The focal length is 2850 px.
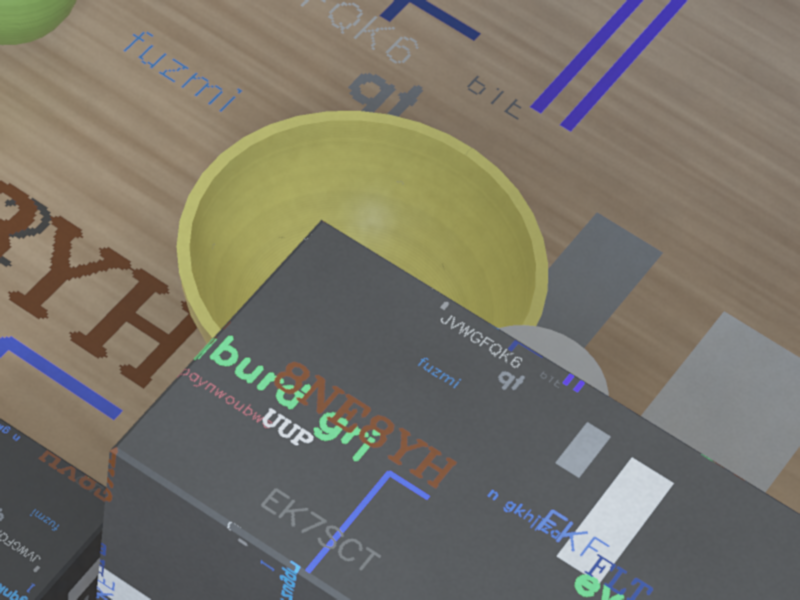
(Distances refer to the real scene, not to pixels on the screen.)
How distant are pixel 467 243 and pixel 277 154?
52mm

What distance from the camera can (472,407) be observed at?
1.522ft

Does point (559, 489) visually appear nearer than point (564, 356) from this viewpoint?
Yes

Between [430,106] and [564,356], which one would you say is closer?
[564,356]

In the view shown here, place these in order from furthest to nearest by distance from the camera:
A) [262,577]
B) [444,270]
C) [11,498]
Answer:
[444,270]
[11,498]
[262,577]

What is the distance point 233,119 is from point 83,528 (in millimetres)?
160

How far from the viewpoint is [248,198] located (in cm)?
70.6

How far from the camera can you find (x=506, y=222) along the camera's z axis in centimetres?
70.2

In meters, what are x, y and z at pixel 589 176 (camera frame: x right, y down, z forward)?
(0.050, -0.032, 0.751)

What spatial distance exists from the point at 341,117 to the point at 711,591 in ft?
0.920

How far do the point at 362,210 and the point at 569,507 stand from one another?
273 mm

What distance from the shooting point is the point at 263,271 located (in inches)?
27.99

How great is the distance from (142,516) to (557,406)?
70 mm

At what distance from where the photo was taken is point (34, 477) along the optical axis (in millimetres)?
628

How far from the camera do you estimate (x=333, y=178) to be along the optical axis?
0.716 metres

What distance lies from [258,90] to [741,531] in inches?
12.76

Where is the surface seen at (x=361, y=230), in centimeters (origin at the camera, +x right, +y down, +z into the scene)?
(-1.0, -1.8, 72.0)

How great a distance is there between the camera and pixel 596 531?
17.83 inches

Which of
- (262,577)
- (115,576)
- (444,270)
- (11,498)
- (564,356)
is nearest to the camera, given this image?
(262,577)

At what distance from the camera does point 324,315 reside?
471 millimetres

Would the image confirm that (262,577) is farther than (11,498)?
No

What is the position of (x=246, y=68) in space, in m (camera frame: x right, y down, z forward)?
(-0.041, -0.061, 0.757)

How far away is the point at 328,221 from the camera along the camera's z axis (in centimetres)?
71.9
